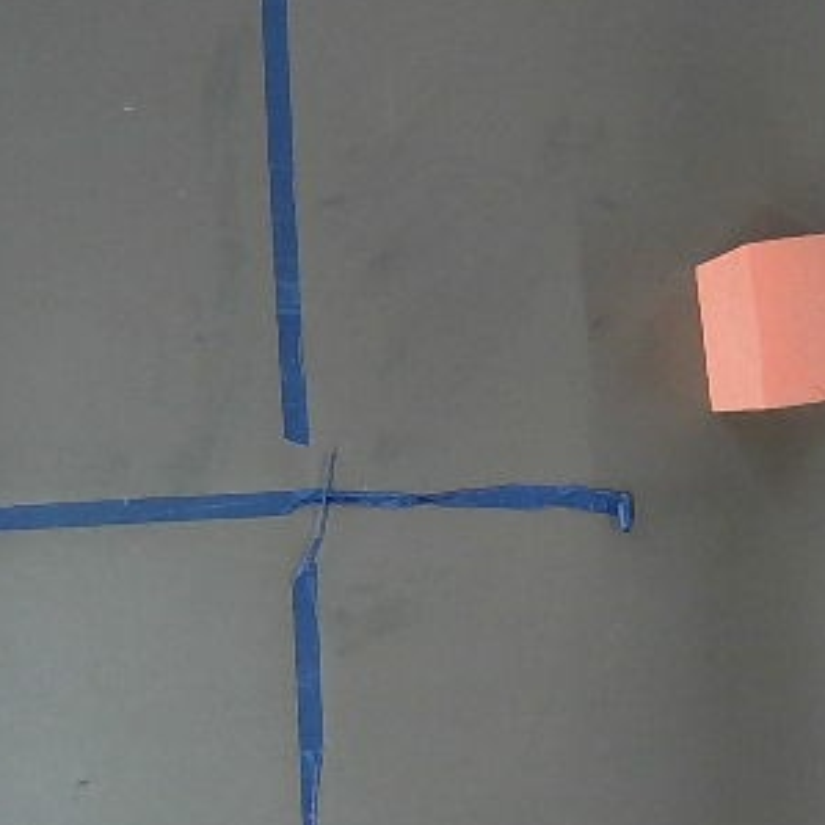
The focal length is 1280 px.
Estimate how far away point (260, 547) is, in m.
0.52
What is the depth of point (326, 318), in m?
0.51
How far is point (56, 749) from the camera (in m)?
0.52
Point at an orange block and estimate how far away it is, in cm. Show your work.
Location: (812, 318)
Opposite edges: (799, 238), (820, 405)
Size in the image = sqrt((820 - 799)**2 + (405 - 238)**2) = 168 px
Physical size ~ 6.0 cm
Distance = focal length * physical size / size in the image = 1280 * 6.0 / 168 = 45.7 cm
